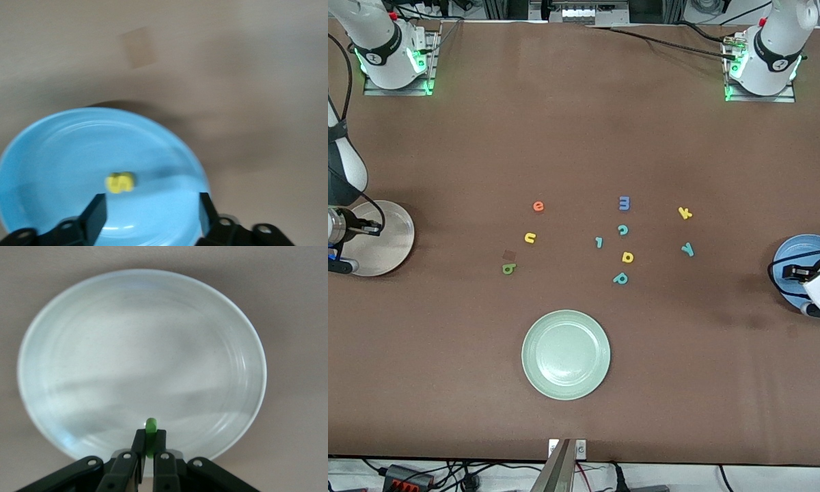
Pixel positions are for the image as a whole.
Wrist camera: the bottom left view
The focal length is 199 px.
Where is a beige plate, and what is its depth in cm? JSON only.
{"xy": [102, 348], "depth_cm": 16.4}
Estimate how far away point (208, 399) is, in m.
0.190
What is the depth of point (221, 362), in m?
0.172
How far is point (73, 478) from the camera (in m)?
0.098
